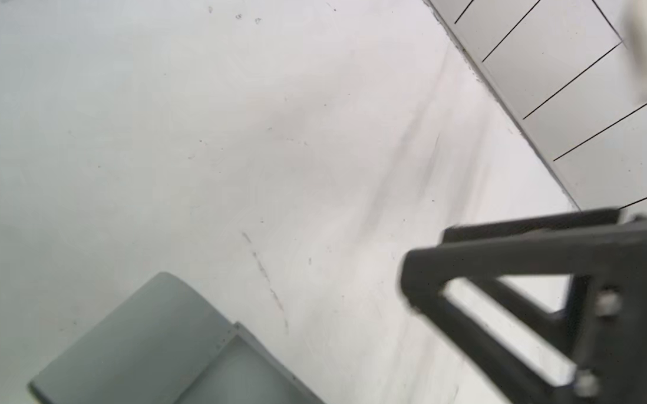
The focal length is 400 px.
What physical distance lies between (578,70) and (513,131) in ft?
0.327

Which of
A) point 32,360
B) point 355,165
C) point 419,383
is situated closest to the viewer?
point 32,360

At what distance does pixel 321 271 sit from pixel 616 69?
0.338 metres

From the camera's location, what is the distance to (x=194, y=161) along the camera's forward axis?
0.240 m

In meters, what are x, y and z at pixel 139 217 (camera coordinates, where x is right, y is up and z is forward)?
(-0.089, -0.007, 0.222)

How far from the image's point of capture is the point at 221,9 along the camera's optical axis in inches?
11.14

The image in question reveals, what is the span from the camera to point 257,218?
24.0cm

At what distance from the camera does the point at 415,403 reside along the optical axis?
0.230 meters

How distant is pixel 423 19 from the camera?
1.180 ft

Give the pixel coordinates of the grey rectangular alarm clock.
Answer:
(191, 398)

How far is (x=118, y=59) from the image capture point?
0.809 ft

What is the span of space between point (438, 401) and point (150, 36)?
26.9 cm

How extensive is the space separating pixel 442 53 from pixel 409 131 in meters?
0.099

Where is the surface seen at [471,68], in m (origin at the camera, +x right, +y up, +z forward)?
(0.145, 0.122, 0.364)

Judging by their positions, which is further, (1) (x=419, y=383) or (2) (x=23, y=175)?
(1) (x=419, y=383)

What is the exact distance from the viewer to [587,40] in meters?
0.348

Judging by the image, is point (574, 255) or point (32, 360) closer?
point (574, 255)

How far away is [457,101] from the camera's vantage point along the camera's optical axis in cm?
34.1
